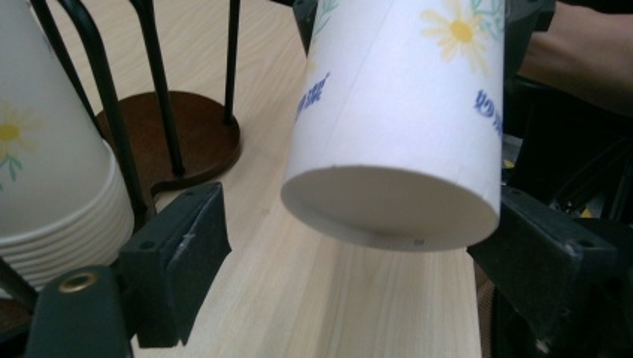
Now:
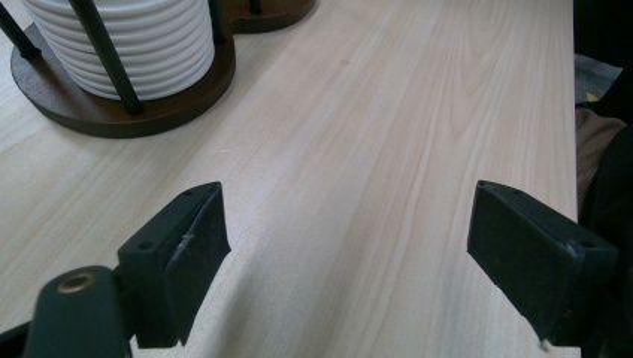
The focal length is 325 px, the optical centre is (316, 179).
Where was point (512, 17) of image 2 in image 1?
hidden
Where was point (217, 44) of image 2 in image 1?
[136, 213]
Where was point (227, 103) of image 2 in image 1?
hidden
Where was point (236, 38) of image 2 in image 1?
[159, 196]
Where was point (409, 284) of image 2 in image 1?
out of view
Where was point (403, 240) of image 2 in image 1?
out of view
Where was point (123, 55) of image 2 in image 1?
[24, 269]
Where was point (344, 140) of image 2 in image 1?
[263, 303]
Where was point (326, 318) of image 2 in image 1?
out of view
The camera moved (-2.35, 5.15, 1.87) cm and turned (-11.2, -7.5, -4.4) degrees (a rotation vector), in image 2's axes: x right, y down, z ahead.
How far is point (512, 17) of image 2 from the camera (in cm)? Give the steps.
Match in image 1: hidden, so can't triangulate
Depth ≈ 26.7 cm
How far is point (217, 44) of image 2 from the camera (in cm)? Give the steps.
Match in image 1: (136, 213)
Lens distortion: small
With the camera's turn undone = (136, 213) rotated by (11.2, 7.5, 4.4) degrees = (188, 138)
Shift in y = 138 - 44 = 94 px
Pixels from centre = 138 - 179 = -41 px
Depth = (focal length × move down - pixels from centre × move ahead) / shift = (325 × 5.15 - (-41) × 1.87) / 94 = (1673.75 - (-76.67)) / 94 = 1750.42 / 94 = 18.6 cm
